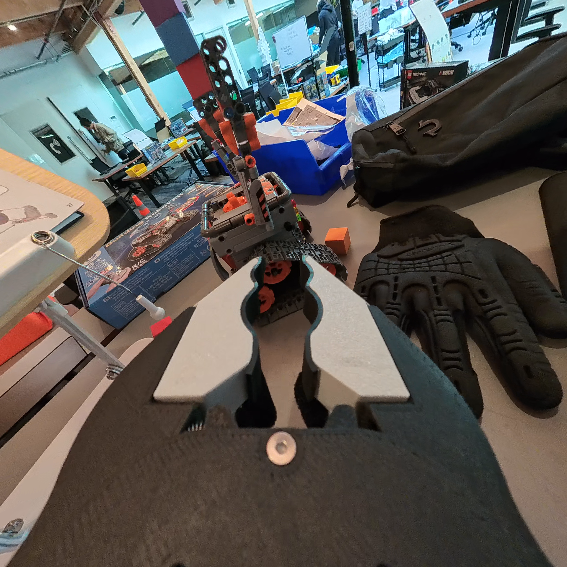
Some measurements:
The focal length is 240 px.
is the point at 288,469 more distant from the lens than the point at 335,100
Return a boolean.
false
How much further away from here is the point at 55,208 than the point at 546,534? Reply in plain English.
The point at 55,208 is farther from the camera than the point at 546,534 by 69 millimetres.
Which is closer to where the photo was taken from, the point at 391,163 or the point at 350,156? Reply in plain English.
Weighing the point at 391,163 against the point at 350,156 for camera distance, the nearer is the point at 391,163.
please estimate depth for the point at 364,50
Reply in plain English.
In this image, the depth of the point at 364,50 is roughly 4220 millimetres.
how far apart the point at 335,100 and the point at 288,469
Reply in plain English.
The vector from the point at 335,100 to the point at 288,469 has a length of 617 millimetres.
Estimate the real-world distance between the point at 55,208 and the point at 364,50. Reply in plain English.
As the crow flies, the point at 55,208 to the point at 364,50 is 5961 millimetres.
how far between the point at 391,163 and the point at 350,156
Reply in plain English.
distance from the point at 391,163 to the point at 350,156 is roughly 166 millimetres
